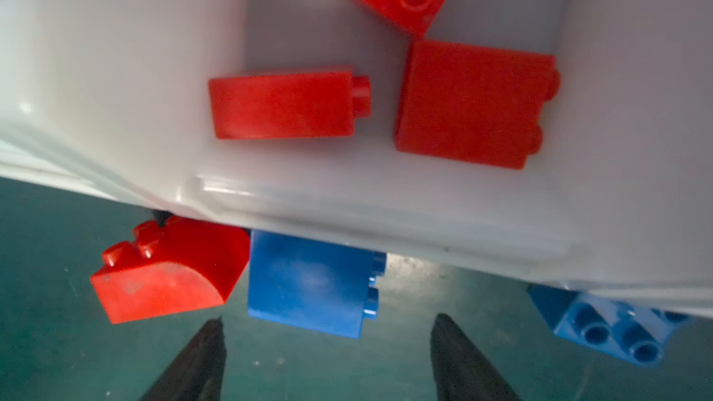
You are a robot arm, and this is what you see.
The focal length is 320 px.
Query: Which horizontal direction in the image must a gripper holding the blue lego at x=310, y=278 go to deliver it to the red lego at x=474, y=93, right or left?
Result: Right
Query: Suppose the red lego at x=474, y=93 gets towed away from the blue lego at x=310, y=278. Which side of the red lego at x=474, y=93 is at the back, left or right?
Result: Left
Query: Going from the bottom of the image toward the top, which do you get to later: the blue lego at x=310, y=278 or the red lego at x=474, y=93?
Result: The red lego
